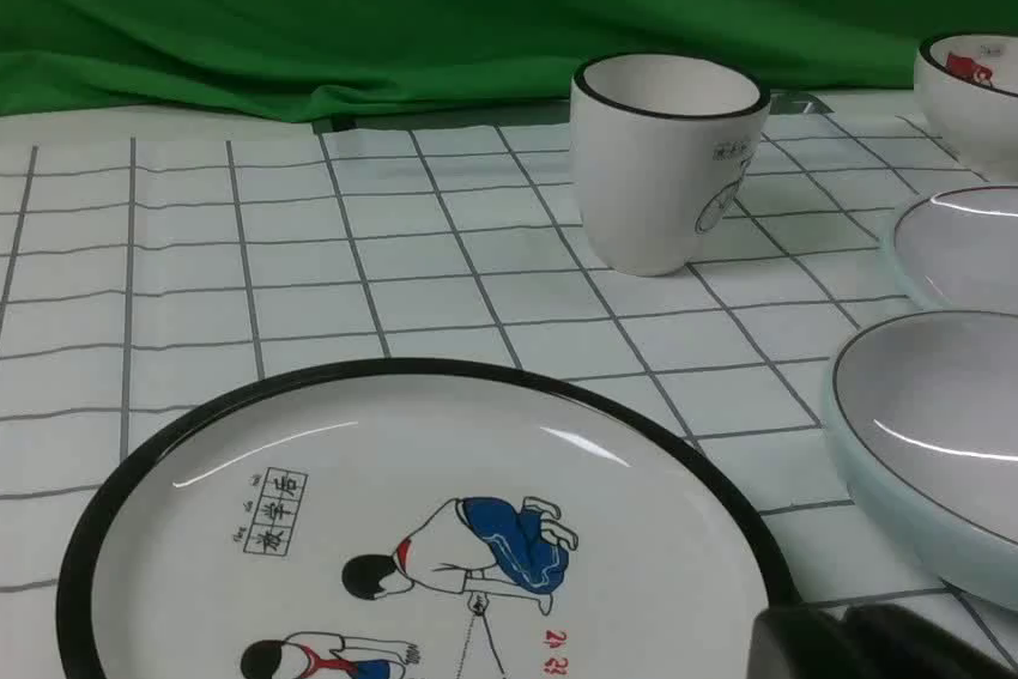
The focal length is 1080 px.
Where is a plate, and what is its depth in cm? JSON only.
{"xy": [423, 577], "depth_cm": 30.7}
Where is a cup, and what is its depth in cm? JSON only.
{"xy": [668, 188], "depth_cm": 43.1}
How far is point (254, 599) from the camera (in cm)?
29.7
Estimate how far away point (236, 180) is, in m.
0.532
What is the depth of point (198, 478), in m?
0.332
